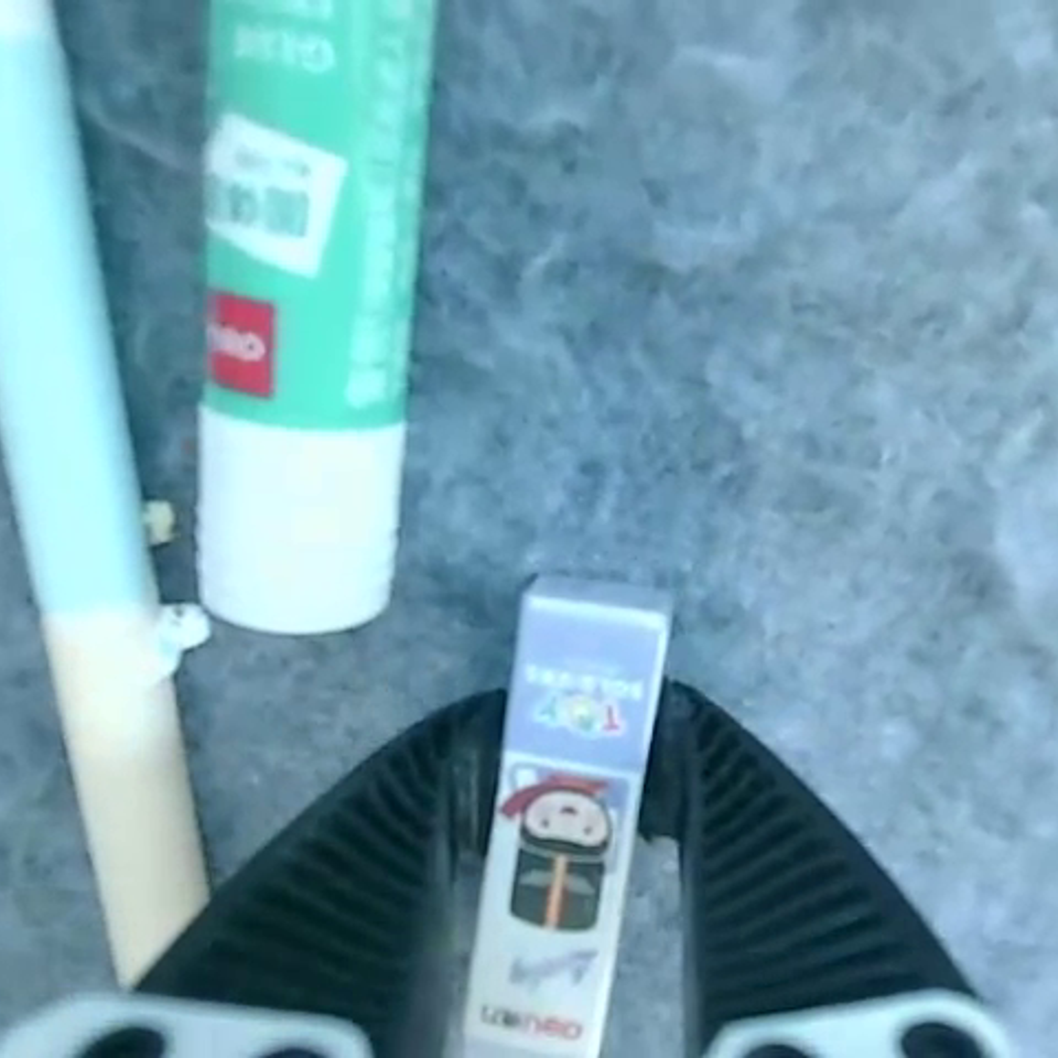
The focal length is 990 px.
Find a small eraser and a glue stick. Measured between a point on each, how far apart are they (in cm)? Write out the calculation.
Small eraser: at (549, 904), depth ≈ 11.1 cm
Glue stick: at (314, 285), depth ≈ 8.9 cm
Gap across the image ≈ 6.7 cm
Depth gap = 11.1 − 8.9 = 2.2 cm
Straight-line distance = √(gap across the image² + depth gap²) = √(6.7² + 2.2²) = 7.1 cm
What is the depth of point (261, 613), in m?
0.101
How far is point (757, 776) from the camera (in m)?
0.104
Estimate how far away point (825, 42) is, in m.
0.098
